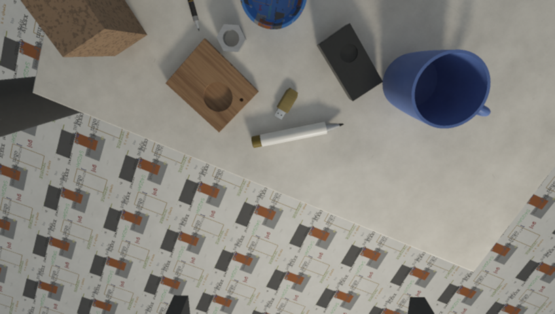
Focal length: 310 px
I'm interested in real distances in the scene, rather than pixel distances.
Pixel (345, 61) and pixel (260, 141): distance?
154 millimeters
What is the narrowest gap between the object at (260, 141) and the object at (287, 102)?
15 millimeters
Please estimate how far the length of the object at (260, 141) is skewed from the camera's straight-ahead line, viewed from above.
78 degrees
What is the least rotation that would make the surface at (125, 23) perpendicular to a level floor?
0 degrees
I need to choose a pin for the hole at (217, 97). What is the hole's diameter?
40 millimeters
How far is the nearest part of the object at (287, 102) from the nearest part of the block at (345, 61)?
54 millimeters
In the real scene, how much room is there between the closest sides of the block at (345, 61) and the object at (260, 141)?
34 millimeters
